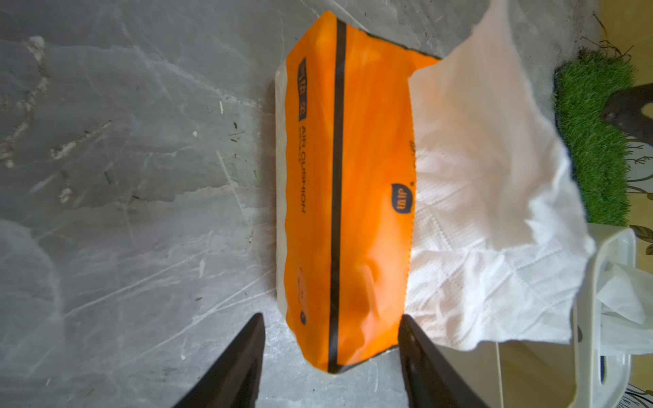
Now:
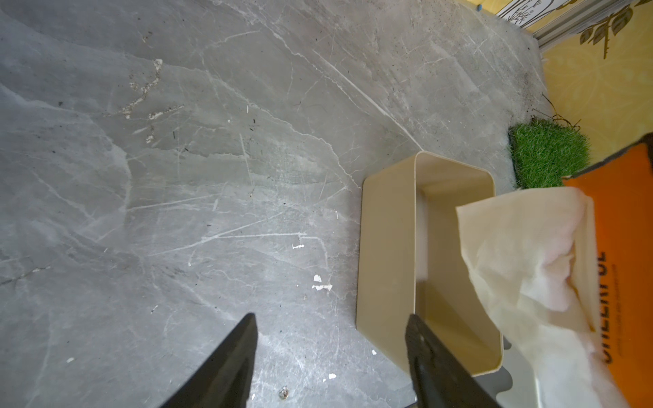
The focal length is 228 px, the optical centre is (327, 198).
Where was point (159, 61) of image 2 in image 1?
[38, 42]
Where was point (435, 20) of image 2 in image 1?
out of view
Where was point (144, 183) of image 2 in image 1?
[80, 268]
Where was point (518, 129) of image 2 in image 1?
[567, 70]
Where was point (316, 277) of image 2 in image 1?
hidden
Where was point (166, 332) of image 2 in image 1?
out of view
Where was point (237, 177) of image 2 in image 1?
[225, 220]
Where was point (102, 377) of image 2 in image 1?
out of view
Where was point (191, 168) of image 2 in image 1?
[151, 224]
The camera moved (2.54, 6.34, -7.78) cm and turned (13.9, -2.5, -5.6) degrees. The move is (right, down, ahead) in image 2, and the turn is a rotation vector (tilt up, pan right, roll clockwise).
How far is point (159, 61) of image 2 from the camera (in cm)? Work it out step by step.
Same point in image 1: (38, 42)
Lens distortion: small, but non-square pixels can throw off triangulation
Depth by eye ~ 21.1 cm
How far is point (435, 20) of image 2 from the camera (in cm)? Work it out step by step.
Same point in image 1: out of view, so can't triangulate
Depth by eye ~ 38.9 cm
